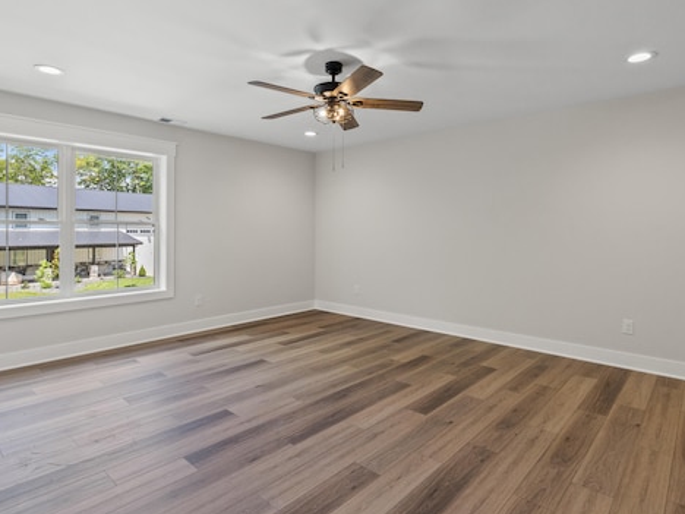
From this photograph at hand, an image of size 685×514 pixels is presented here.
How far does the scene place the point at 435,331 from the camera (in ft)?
16.9

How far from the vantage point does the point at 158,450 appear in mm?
2452

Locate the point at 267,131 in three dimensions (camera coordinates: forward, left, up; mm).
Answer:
(5040, 934, 1572)

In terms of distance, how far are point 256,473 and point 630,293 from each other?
3.58 meters

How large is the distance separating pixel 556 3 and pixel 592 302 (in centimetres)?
288

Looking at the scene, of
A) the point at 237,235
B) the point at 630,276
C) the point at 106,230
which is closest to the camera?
the point at 630,276

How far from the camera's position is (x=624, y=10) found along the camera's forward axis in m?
2.23

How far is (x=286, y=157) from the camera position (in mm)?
6048

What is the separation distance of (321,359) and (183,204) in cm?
253

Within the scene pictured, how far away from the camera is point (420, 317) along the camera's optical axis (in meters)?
5.35

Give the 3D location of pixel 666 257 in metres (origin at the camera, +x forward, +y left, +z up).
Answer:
(3.56, -2.86, 0.01)

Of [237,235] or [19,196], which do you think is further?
[237,235]

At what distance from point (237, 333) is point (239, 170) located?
2131 mm

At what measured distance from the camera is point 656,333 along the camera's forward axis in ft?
12.0

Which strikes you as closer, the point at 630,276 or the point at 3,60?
the point at 3,60

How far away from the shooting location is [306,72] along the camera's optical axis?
3158 millimetres

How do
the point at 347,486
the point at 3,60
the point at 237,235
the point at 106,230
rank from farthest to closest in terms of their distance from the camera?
the point at 237,235 > the point at 106,230 > the point at 3,60 > the point at 347,486

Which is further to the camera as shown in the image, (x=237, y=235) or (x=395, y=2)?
(x=237, y=235)

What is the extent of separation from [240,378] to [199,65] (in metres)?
2.54

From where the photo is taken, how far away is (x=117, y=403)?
10.1 feet

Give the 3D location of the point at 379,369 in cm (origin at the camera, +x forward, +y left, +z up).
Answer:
(379, -34, -102)

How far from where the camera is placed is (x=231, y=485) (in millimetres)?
2107

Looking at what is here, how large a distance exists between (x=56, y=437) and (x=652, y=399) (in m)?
4.13
